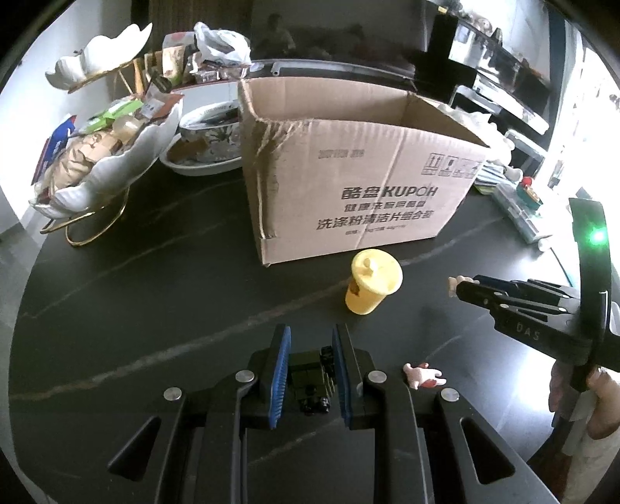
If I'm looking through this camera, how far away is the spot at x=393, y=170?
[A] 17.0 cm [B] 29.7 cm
[A] 17.0 cm
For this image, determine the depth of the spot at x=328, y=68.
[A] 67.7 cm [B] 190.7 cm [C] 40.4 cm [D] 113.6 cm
[D] 113.6 cm
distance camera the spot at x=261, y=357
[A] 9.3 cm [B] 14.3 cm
[A] 9.3 cm
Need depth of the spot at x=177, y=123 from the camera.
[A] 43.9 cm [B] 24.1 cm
[B] 24.1 cm
